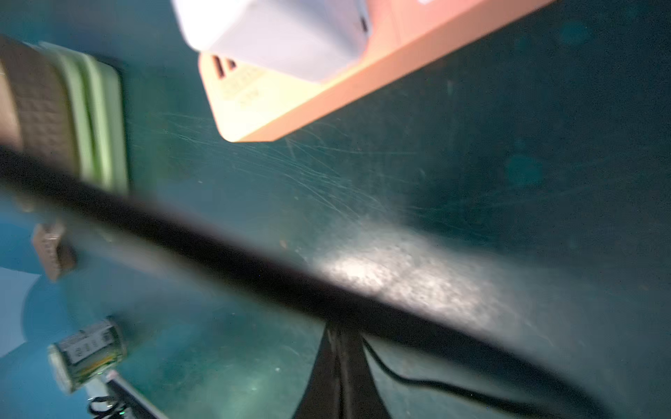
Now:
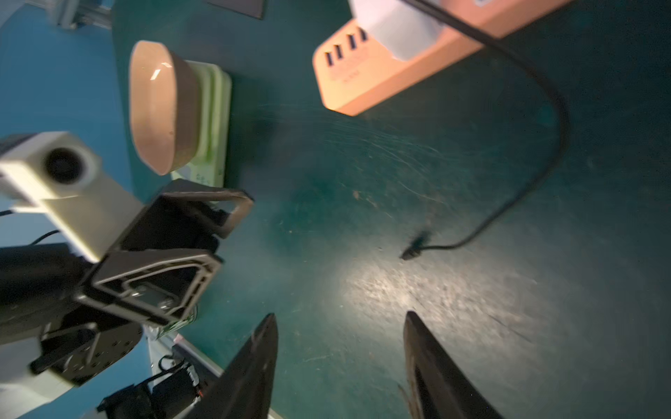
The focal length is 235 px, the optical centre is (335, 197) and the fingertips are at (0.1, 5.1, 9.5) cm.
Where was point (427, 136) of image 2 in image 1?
[364, 180]
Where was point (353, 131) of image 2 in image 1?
[272, 162]
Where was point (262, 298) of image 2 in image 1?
[192, 346]
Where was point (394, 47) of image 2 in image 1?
[290, 69]
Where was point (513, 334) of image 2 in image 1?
out of view
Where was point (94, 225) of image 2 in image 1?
out of view
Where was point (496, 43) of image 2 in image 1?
[454, 57]
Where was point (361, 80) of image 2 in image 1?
[262, 105]
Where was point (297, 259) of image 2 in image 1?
[224, 308]
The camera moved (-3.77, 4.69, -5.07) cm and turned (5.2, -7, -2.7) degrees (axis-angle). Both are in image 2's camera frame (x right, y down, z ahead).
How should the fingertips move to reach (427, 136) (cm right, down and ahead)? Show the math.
Match in image 1: (364, 180)
Lens distortion: small
Corrected for the turn = (364, 180) rotated by (-5.2, 7, 2.7) degrees = (394, 203)
Shift in y = 203 - 136 = 67 px
Pixels from centre = 203 - 197 = 6 px
Depth = (focal length * move down - pixels from centre * move ahead) / shift = (235 * 4.69 - 6 * (-5.07)) / 67 = (1102.15 - (-30.42)) / 67 = 1132.57 / 67 = 16.9 cm
Right of the camera: about 6.6 cm
Down from the camera: about -4.1 cm
Offset = (right, down, depth) - fingertips = (6.6, -4.1, 16.9) - (0.1, 5.1, 9.5) = (6.5, -9.2, 7.4) cm
Between the fingers? no
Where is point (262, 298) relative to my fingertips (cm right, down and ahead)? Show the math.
Match in image 1: (192, 346)
Lens distortion: small
Corrected for the turn = (192, 346) rotated by (-5.2, 7, 2.7) degrees = (214, 360)
Shift in y = 360 - 298 = 62 px
Pixels from centre = 360 - 197 = 163 px
Depth = (focal length * move down - pixels from centre * move ahead) / shift = (235 * 4.69 - 163 * (-5.07)) / 62 = (1102.15 - (-826.41)) / 62 = 1928.56 / 62 = 31.1 cm
Right of the camera: about -9.6 cm
Down from the camera: about 12.4 cm
Offset = (right, down, depth) - fingertips = (-9.6, 12.4, 31.1) - (0.1, 5.1, 9.5) = (-9.7, 7.3, 21.6) cm
Between the fingers? no
